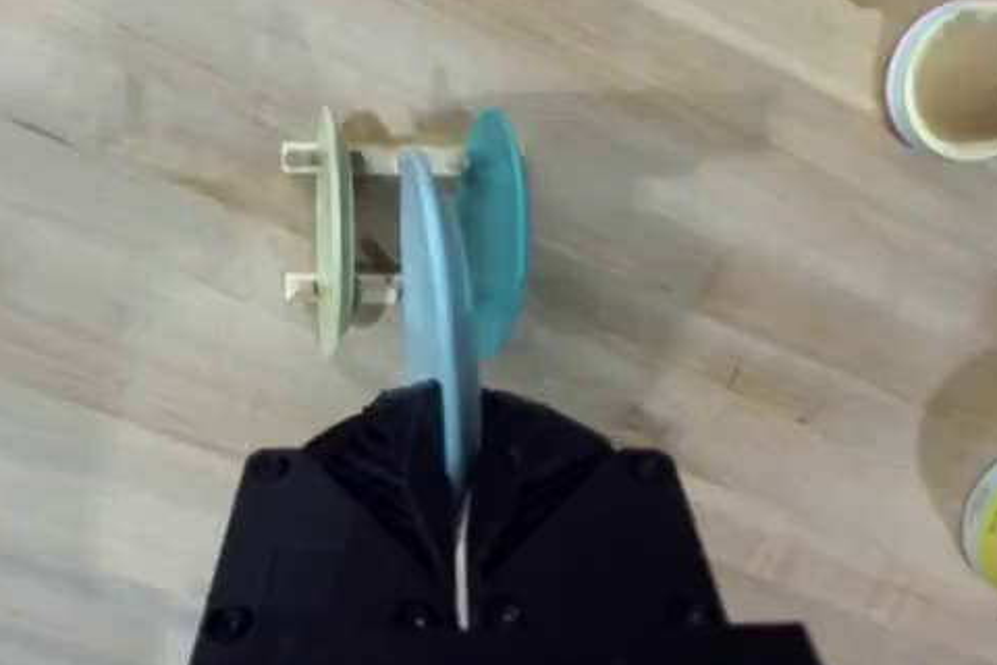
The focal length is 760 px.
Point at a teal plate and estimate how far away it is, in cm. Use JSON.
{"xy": [499, 208], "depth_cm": 33.5}
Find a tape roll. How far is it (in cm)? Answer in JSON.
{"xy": [964, 73], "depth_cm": 36.7}
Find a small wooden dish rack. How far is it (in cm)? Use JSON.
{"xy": [372, 150], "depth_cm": 39.4}
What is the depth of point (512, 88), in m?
0.404
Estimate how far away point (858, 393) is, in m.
0.458
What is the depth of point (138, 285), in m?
0.415
